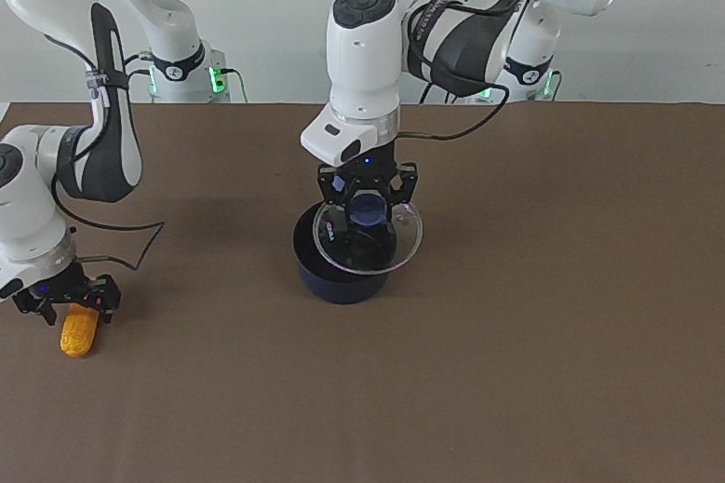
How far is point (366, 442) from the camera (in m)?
0.83
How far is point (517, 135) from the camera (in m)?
1.19
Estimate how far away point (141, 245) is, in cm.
102.1
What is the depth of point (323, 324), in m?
0.94
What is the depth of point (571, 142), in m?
1.18
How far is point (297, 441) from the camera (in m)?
0.83
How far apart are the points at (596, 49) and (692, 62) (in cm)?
37.1
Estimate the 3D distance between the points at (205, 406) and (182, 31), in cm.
78.2
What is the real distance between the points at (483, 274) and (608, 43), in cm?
129.7
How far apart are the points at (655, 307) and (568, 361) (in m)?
0.20
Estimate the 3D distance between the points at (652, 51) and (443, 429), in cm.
166.3
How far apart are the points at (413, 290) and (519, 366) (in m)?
0.21
